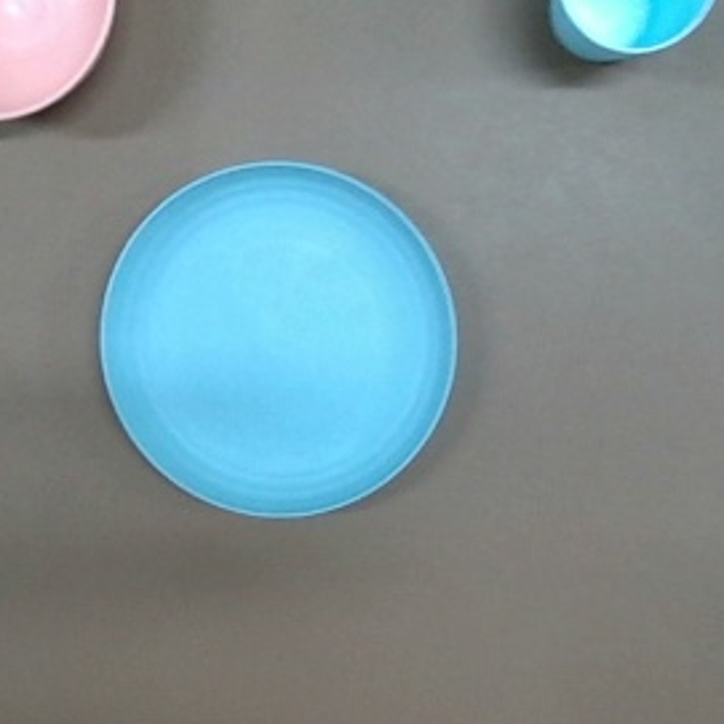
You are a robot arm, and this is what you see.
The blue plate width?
Approximately 8 in
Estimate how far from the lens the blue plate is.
Approximately 24 in
